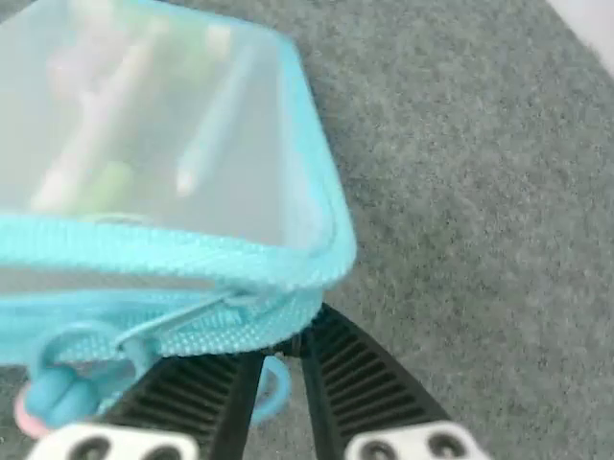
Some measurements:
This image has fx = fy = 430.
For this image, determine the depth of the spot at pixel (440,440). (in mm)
~76 mm
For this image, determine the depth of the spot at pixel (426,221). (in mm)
~277 mm
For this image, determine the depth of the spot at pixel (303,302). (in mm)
~106 mm
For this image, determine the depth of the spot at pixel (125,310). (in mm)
~99 mm
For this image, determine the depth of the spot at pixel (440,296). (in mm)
~272 mm
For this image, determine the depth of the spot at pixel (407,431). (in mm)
~76 mm
